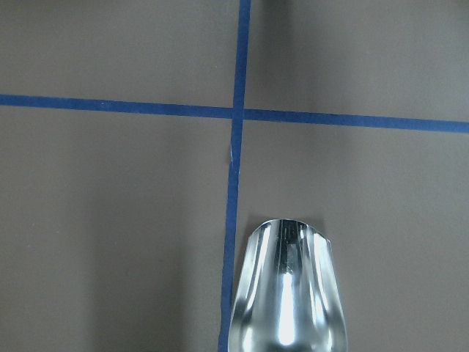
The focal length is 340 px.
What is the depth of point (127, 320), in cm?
31.3
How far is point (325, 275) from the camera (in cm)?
30.1
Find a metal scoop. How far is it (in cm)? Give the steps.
Pixel: (289, 293)
Endpoints: (238, 285), (337, 285)
Span in the image = 337 - 238 = 99 px
Physical span ≈ 8.9 cm
Depth = focal length × physical span / span in the image = 340 × 8.9 / 99 = 30.6 cm
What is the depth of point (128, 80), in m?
0.307
